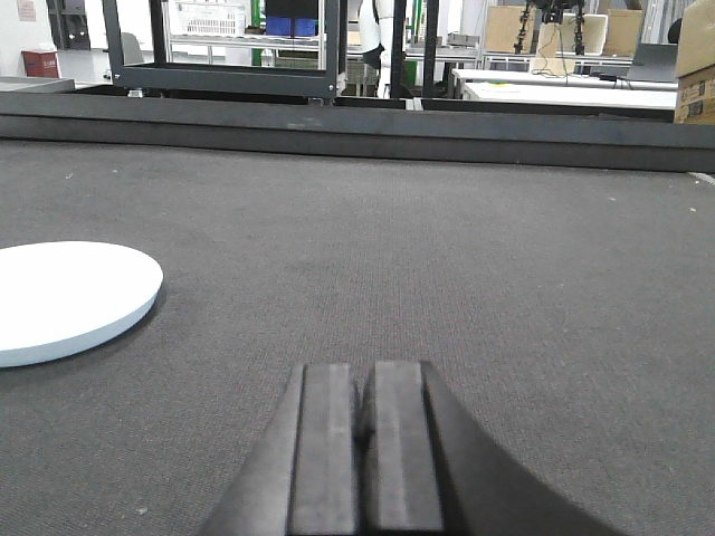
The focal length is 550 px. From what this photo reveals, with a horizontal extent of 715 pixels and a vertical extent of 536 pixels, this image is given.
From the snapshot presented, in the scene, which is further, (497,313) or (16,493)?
(497,313)

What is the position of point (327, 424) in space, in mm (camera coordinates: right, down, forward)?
(-5, 29, 92)

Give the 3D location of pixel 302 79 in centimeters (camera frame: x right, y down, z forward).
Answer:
(-15.5, -48.4, 157.5)

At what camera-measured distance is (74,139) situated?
965 millimetres

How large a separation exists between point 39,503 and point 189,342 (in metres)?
0.15

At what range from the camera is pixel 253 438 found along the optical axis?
0.32 meters

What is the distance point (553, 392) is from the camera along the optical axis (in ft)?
1.22

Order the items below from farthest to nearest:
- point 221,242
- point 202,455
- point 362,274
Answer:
point 221,242 > point 362,274 > point 202,455

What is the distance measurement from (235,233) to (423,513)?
0.56 metres

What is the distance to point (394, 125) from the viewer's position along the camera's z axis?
92.1 centimetres

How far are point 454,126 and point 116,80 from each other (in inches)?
43.67

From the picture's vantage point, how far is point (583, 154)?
3.093ft

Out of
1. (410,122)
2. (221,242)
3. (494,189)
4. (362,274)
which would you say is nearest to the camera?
(362,274)

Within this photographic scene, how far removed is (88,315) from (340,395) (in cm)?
37.4

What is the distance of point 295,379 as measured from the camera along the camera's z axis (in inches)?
4.25

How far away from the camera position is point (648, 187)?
0.85 metres

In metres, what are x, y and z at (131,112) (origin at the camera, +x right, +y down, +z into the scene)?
(-0.380, -0.233, 0.938)

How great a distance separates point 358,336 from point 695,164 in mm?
796

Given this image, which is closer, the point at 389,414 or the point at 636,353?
the point at 389,414

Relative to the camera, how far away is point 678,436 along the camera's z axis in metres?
0.33

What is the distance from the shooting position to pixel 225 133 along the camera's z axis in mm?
947

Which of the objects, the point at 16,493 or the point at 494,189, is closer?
the point at 16,493

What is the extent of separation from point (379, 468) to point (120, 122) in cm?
98.8
